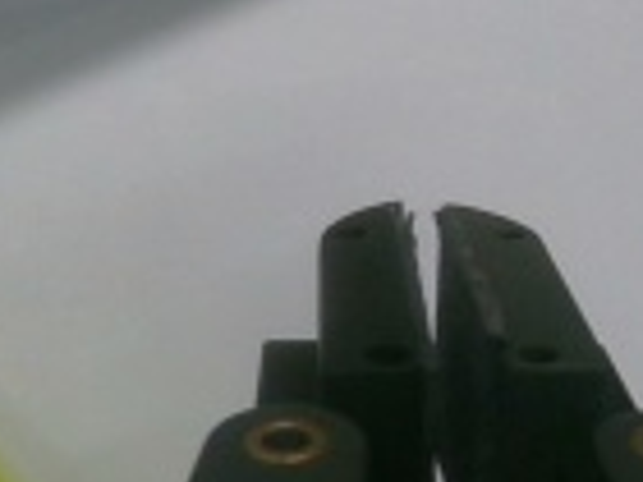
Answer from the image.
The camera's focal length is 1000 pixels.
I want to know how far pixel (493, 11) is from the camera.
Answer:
0.231 m
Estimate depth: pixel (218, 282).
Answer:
0.187 m
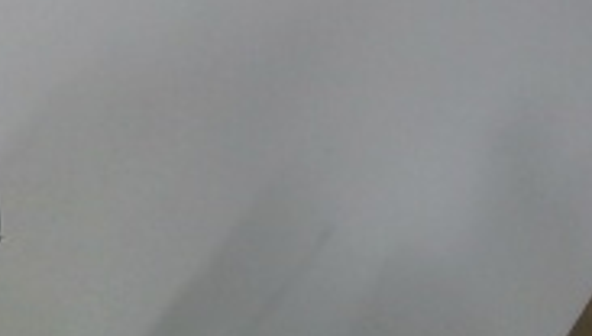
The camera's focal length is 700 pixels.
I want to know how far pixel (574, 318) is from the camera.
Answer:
0.129 m
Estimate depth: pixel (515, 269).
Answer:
0.133 m
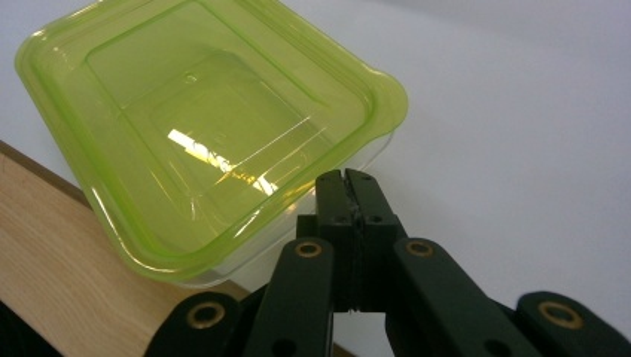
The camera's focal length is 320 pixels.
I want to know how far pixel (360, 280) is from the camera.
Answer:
0.077 m
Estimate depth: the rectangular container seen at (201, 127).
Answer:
0.190 m
